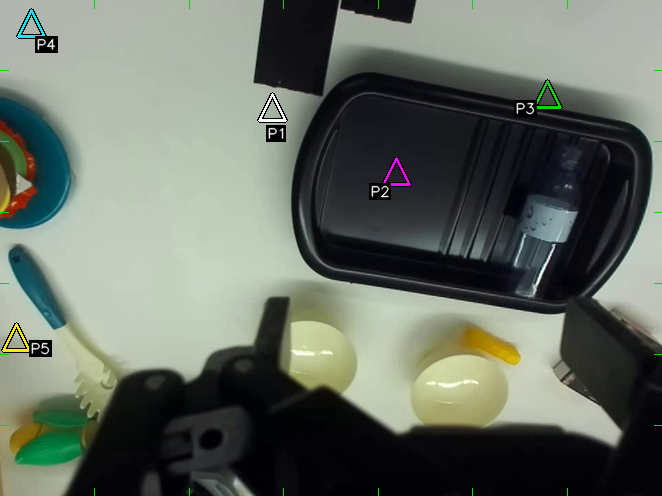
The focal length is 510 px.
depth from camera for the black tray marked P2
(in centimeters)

37.3

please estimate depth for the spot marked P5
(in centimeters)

43.5

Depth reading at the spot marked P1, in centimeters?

36.2

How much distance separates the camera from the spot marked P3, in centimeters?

36.3

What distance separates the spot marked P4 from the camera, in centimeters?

33.6

